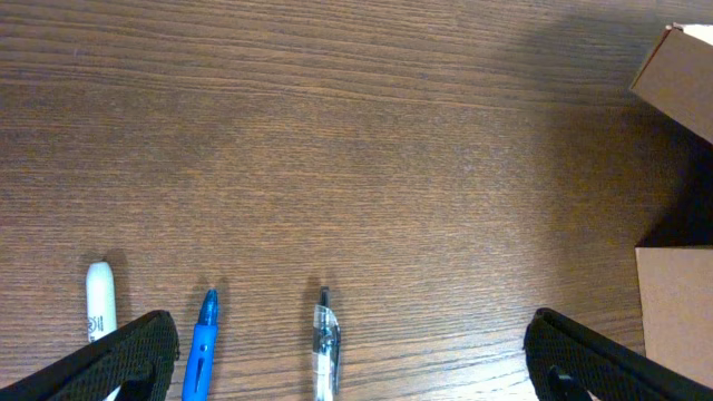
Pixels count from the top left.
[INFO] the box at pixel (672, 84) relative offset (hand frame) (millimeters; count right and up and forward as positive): [+184, +42, +148]
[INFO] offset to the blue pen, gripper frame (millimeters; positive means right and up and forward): [-75, -74, +48]
